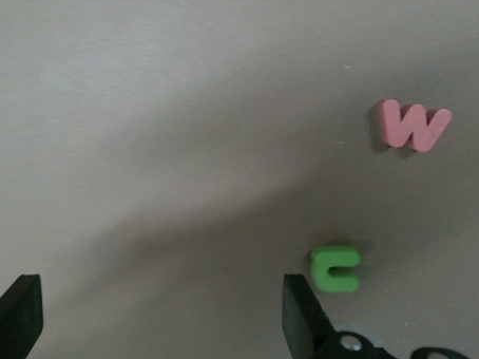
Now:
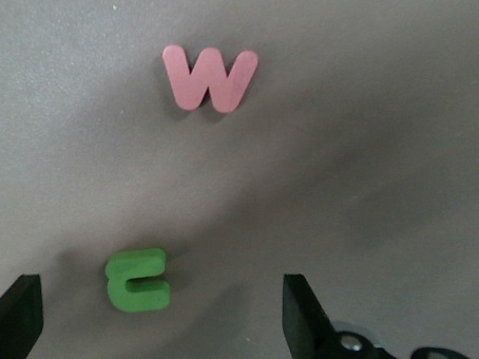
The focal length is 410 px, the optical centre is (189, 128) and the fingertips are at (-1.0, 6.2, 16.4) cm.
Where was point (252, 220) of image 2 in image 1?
[424, 232]
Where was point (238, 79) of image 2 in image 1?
[435, 129]
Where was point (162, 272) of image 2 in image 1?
[355, 265]
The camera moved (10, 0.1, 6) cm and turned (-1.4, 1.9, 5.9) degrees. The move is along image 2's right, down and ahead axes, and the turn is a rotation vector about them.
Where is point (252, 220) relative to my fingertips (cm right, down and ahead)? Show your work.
Match in image 1: (424, 232)
Lens distortion: small
Corrected for the turn = (424, 232) rotated by (1.4, -1.9, -5.9) degrees = (414, 196)
Disparity in x = 414 - 252 = 162 px
Pixels from centre = 414 - 189 = 225 px
Depth = (focal length * move right - pixels from centre * move ahead) / disparity = (410 * 10 - 225 * 6) / 162 = (4100 - 1350) / 162 = 2750 / 162 = 17.0 cm
Right of the camera = (x - centre x) * depth / focal length = (252 - 189) * 17.0 / 410 = 2.6 cm
Down from the camera = (y - centre y) * depth / focal length = (220 - 128) * 17.0 / 410 = 3.8 cm
From the fingertips = (right, down, depth) - fingertips = (2.6, 3.8, 17.0) - (-1.0, 6.2, 16.4) = (3.6, -2.4, 0.6) cm
Would closing now pinch that exact spot? no
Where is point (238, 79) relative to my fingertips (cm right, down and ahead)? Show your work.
Match in image 1: (435, 129)
Lens distortion: small
Corrected for the turn = (435, 129) rotated by (1.4, -1.9, -5.9) degrees = (415, 95)
Disparity in x = 415 - 238 = 177 px
Pixels from centre = 415 - 189 = 226 px
Depth = (focal length * move right - pixels from centre * move ahead) / disparity = (410 * 10 - 226 * 6) / 177 = (4100 - 1356) / 177 = 2744 / 177 = 15.5 cm
Right of the camera = (x - centre x) * depth / focal length = (238 - 189) * 15.5 / 410 = 1.9 cm
Down from the camera = (y - centre y) * depth / focal length = (79 - 128) * 15.5 / 410 = -1.9 cm
From the fingertips = (right, down, depth) - fingertips = (1.9, -1.9, 15.5) - (-1.0, 6.2, 16.4) = (2.9, -8.1, -0.9) cm
Would closing now pinch that exact spot? no
